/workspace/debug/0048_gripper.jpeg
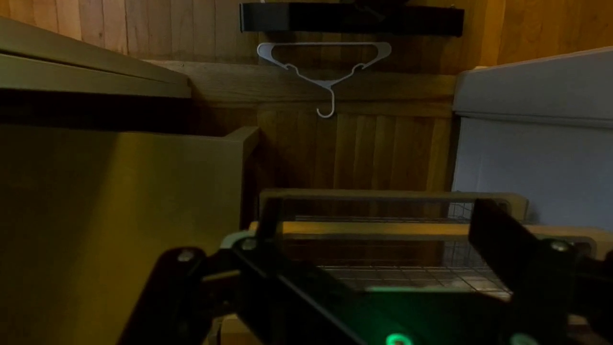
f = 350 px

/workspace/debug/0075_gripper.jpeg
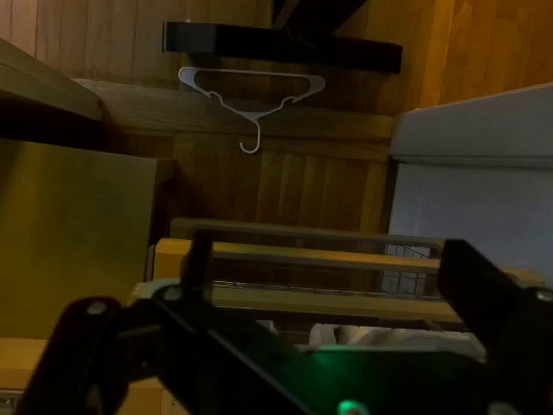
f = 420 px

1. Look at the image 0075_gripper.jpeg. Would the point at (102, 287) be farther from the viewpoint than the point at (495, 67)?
no
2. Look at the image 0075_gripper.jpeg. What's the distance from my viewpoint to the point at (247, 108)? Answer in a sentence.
I'd say 1114 millimetres.
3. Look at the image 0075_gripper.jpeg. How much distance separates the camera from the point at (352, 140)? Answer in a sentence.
That's 1174 millimetres.
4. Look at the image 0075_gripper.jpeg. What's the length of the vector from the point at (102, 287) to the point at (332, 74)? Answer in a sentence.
I'd say 789 millimetres.
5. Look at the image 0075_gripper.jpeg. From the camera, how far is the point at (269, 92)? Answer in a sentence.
That's 1116 millimetres.
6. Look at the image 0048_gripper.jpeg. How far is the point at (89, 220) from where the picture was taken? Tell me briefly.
Around 711 millimetres.
